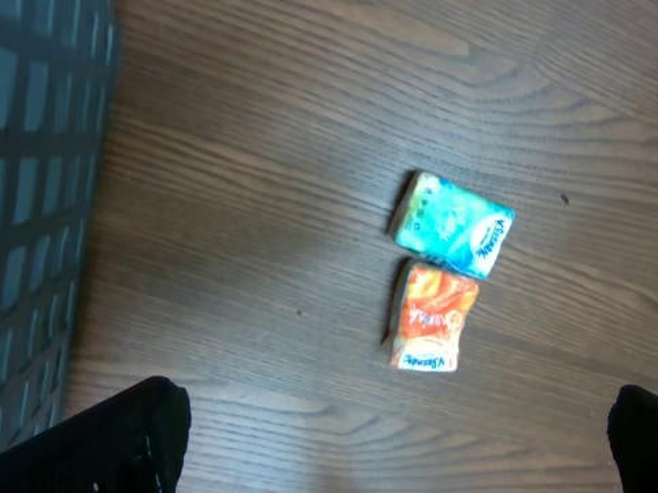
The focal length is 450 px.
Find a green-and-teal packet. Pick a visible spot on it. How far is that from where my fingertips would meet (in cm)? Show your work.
Where the fingertips would meet: at (391, 405), depth ≈ 9.5 cm
Green-and-teal packet: at (450, 225), depth ≈ 30.1 cm
Ahead = object depth - fingertip depth = 30.1 - 9.5 = 20.6 cm
Right of the fingertips ≈ 3.8 cm
Down from the fingertips ≈ -4.9 cm
Distance = √(ahead² + right² + down²) = √(20.6² + 3.8² + (-4.9)²) = 21.5 cm
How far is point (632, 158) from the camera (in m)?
0.349
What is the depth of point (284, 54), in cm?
28.8
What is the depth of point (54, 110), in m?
0.189
